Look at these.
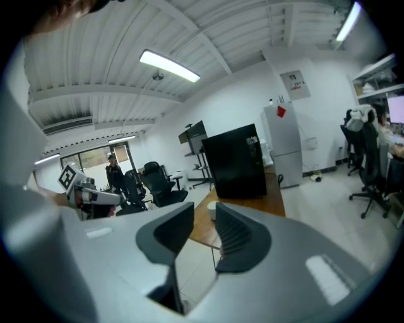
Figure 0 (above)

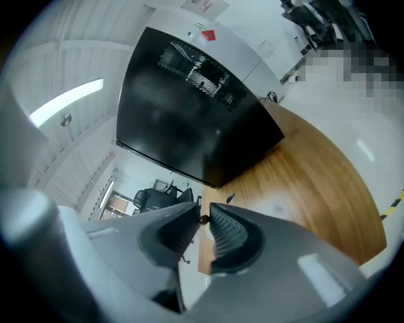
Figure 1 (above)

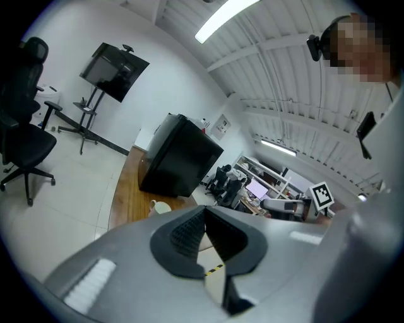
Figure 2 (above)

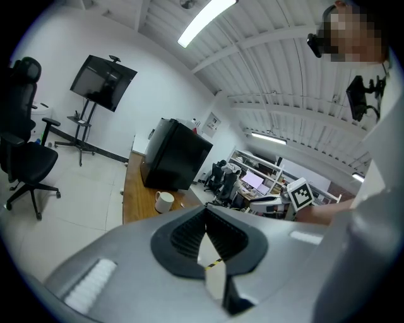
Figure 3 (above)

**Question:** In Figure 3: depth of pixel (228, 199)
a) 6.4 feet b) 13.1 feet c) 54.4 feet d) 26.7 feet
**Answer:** a

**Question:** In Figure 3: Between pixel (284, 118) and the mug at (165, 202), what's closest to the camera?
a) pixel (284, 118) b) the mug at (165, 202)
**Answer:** b

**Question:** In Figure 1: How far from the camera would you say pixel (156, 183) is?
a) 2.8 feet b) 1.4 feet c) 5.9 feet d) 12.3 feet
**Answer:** d

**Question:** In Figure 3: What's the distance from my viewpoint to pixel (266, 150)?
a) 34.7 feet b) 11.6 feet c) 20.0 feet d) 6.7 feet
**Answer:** b

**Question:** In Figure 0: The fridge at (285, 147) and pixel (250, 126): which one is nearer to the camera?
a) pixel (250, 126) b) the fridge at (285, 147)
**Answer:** a

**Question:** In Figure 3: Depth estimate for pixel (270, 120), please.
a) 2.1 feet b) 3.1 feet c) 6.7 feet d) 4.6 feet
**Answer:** c

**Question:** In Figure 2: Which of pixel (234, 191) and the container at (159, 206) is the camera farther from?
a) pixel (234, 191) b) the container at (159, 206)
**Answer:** a

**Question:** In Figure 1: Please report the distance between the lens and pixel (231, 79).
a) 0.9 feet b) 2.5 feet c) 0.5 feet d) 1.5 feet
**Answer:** c

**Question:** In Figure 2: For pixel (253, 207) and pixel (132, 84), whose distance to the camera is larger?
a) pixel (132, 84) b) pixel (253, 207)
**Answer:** b

